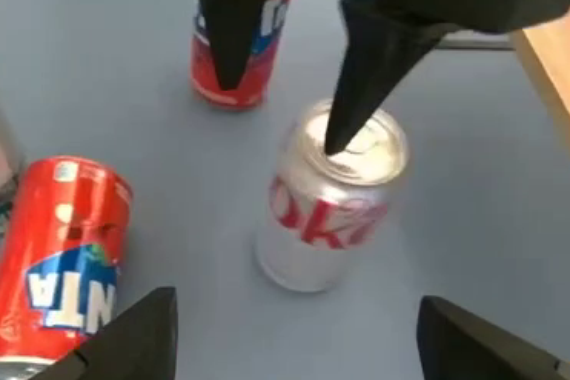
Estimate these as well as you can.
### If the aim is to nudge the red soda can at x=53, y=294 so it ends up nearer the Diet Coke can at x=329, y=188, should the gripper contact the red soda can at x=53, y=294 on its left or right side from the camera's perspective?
Left.

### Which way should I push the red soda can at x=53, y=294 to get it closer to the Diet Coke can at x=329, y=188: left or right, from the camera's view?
Right.

